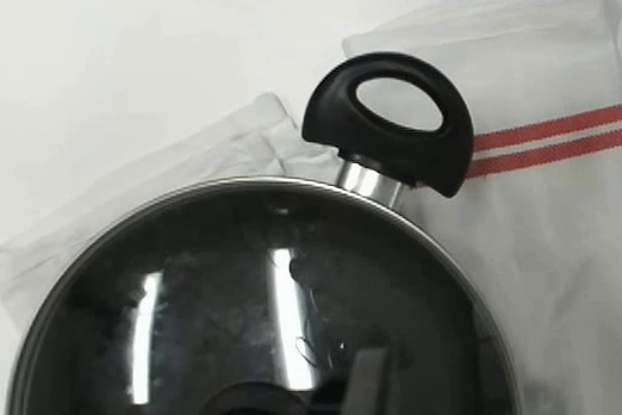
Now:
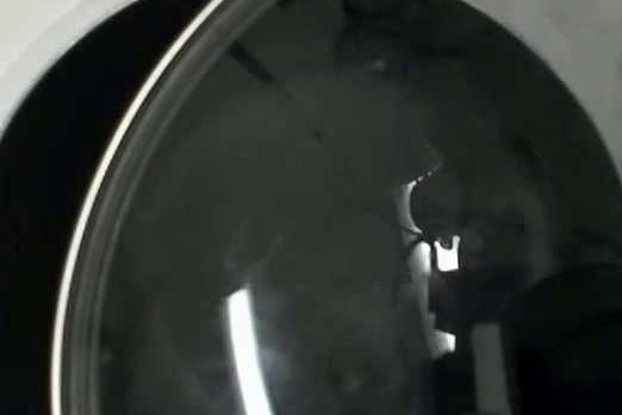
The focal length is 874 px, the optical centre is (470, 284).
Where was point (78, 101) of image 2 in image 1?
[153, 245]
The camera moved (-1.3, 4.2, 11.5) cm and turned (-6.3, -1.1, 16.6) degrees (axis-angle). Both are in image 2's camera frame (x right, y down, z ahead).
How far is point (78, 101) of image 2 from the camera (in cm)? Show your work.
Match in image 1: (153, 245)
Lens distortion: small
Without the rotation = (153, 245) rotated by (6.3, 1.1, -16.6) degrees = (158, 240)
Disparity in y = 240 - 101 = 139 px
Pixels from centre = 240 - 284 = -44 px
Depth = (focal length * move down - pixels from centre * move ahead) / disparity = (874 * 4.2 - (-44) * 11.5) / 139 = (3670.8 - (-506)) / 139 = 4176.8 / 139 = 30.0 cm
